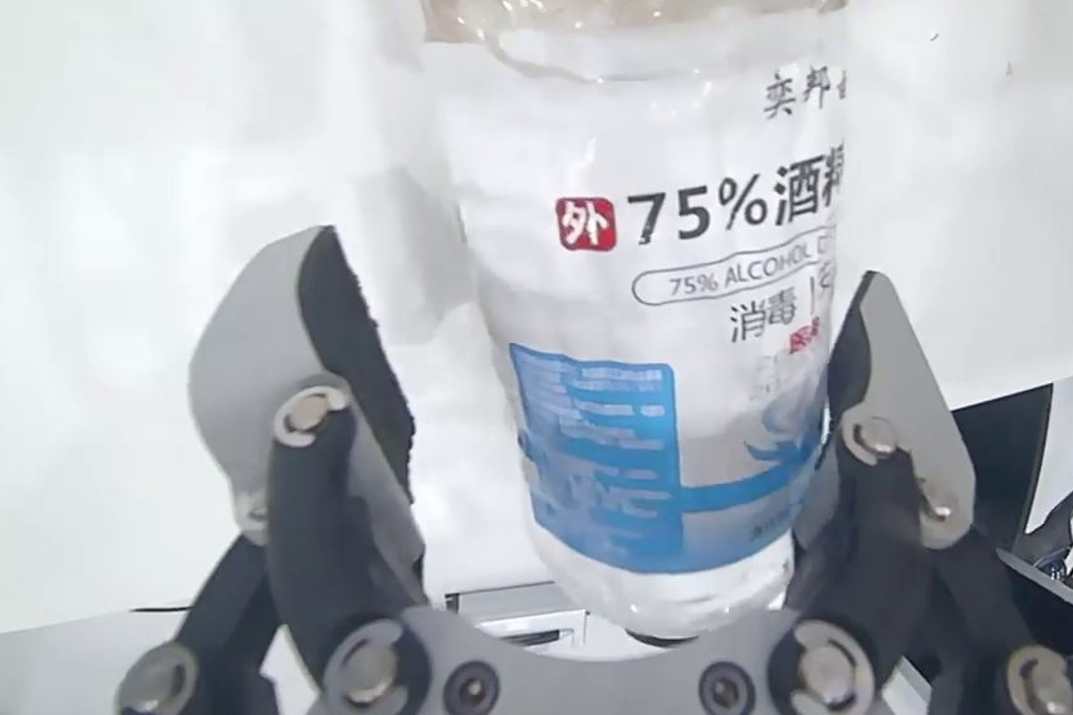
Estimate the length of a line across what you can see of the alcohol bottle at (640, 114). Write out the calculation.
Actual size: about 5.3 cm
Edges: (430, 129), (845, 101)
Size in the image = sqrt((845 - 430)^2 + (129 - 101)^2) = 416 px
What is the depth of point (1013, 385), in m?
0.197
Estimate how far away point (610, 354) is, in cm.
8.3
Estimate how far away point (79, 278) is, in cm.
12.2
